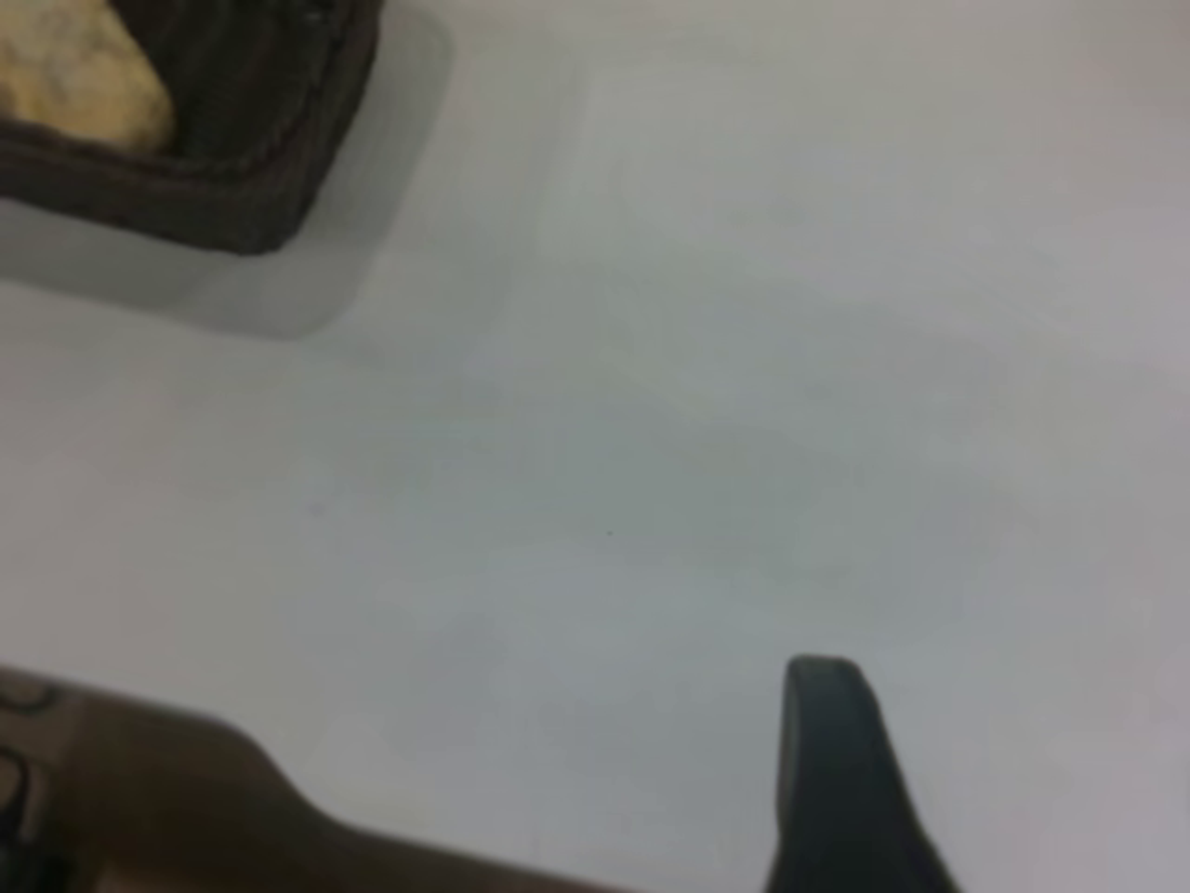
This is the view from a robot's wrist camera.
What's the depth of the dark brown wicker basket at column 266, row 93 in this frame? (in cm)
52.5 cm
